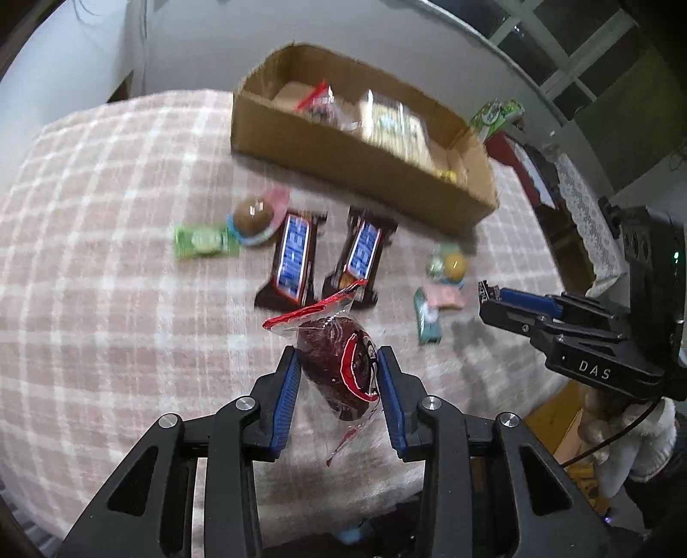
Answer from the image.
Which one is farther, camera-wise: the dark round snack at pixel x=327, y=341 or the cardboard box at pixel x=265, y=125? cardboard box
